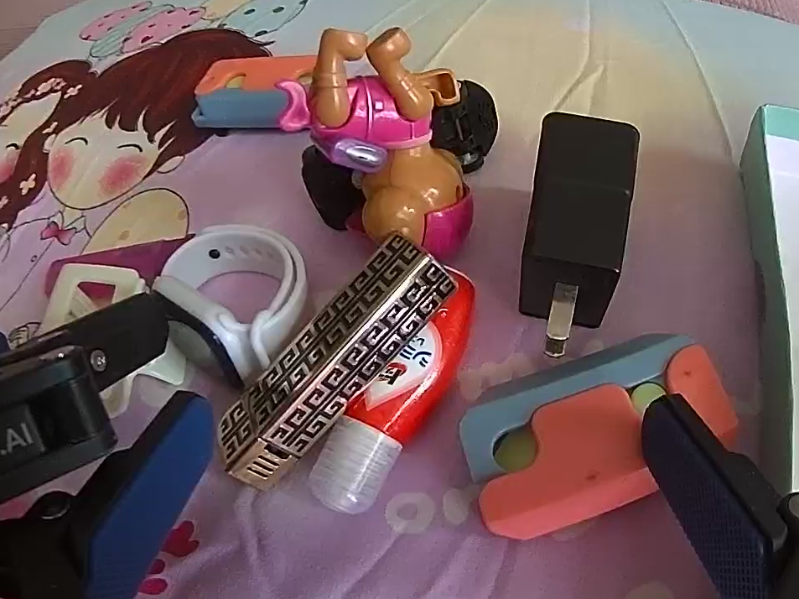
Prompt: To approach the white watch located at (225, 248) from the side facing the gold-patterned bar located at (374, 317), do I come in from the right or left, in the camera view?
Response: right

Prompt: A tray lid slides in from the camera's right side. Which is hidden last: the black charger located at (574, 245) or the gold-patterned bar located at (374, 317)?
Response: the gold-patterned bar

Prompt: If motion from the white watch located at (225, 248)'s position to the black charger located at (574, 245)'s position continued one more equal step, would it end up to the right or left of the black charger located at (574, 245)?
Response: right

